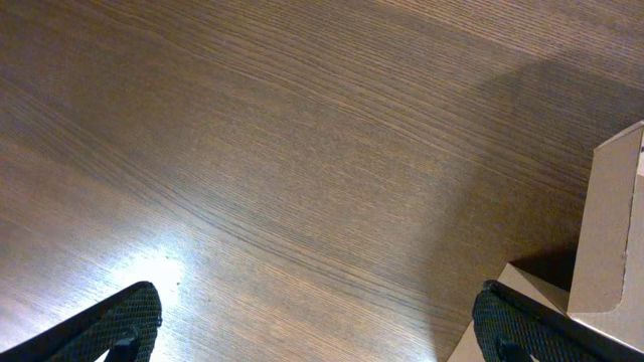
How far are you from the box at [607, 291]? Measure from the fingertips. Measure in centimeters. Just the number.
19.2
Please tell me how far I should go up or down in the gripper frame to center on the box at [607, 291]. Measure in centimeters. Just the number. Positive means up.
-6.7
